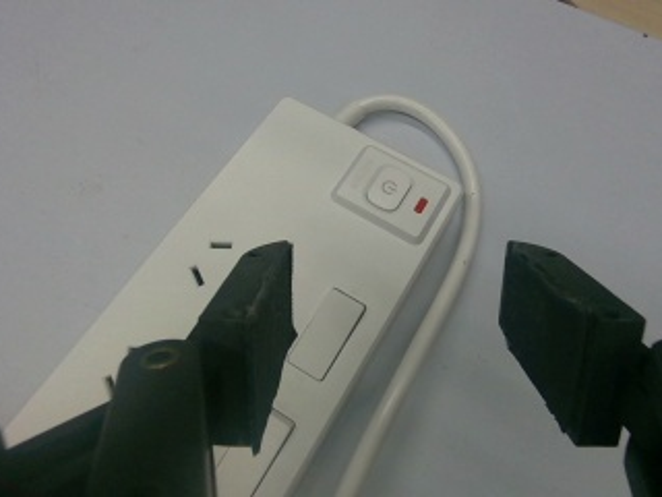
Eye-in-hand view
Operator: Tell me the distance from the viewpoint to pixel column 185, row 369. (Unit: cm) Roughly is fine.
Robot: 7 cm
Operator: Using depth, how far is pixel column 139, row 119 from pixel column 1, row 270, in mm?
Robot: 87 mm
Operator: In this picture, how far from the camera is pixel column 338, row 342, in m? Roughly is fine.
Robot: 0.15 m
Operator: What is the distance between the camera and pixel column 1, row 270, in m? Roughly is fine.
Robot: 0.19 m
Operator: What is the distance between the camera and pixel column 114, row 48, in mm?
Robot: 234 mm
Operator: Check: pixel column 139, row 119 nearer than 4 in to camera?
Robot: no
